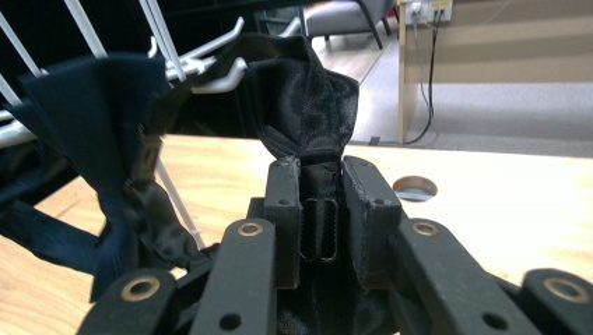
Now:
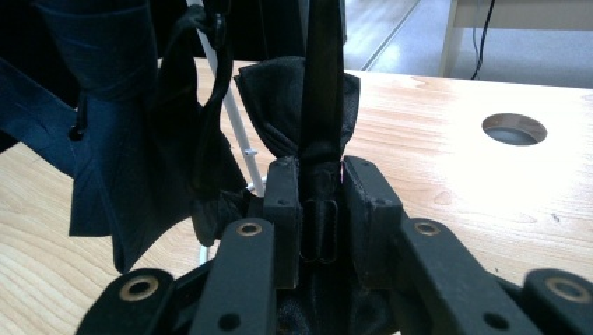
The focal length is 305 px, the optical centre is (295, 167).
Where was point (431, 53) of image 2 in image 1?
[392, 104]
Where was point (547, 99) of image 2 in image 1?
[442, 162]
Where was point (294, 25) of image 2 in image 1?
hidden
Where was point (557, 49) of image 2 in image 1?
[499, 95]
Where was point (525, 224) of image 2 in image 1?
hidden
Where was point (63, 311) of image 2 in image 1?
out of view
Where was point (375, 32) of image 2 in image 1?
hidden
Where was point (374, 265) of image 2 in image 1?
on the gripper
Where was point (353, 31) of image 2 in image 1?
hidden
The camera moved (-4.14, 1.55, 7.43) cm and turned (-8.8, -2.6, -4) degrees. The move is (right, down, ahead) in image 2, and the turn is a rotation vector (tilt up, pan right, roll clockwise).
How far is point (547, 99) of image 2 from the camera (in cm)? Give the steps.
Same point in image 1: (442, 162)
Lens distortion: small
Without the rotation = (442, 162) rotated by (8.8, 2.6, 4) degrees = (463, 125)
Shift in x = 463 - 547 = -84 px
Pixels from centre = 463 - 295 = 168 px
Depth = (focal length * move right - pixels from centre * move ahead) / shift = (305 * (-4.14) - 168 * 7.43) / (-84) = (-1262.7 - 1248.24) / (-84) = -2510.94 / (-84) = 29.9 cm
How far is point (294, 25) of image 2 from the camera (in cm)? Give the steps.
Same point in image 1: hidden, so can't triangulate
Estimated depth ~ 133.9 cm
